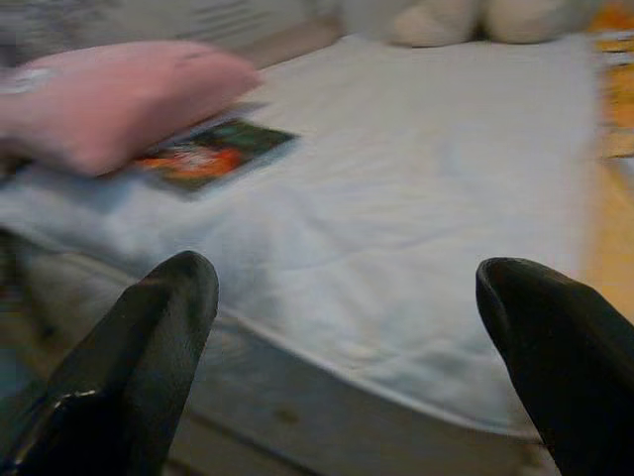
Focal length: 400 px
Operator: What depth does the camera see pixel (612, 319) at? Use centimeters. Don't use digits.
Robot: seven centimetres
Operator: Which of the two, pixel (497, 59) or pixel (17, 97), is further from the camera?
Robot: pixel (497, 59)
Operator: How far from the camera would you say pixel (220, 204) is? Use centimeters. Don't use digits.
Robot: forty-six centimetres
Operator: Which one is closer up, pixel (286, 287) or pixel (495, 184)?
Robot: pixel (286, 287)
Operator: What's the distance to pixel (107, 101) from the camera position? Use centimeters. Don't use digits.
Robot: fifty-three centimetres
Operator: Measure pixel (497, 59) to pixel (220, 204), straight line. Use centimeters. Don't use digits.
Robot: eighty-one centimetres
